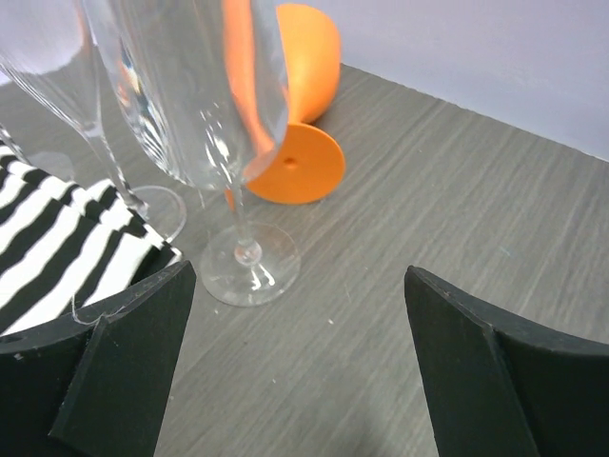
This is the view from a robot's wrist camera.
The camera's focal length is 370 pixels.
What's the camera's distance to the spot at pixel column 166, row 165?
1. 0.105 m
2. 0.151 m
2.
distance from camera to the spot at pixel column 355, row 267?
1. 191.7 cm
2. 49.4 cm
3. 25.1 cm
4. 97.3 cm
3.
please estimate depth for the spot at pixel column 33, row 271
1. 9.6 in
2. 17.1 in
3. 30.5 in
1.
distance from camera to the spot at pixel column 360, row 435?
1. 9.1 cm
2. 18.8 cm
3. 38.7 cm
2.
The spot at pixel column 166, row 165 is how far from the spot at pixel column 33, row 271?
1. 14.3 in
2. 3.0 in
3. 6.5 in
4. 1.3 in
3.
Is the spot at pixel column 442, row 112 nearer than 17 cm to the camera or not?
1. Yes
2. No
2.
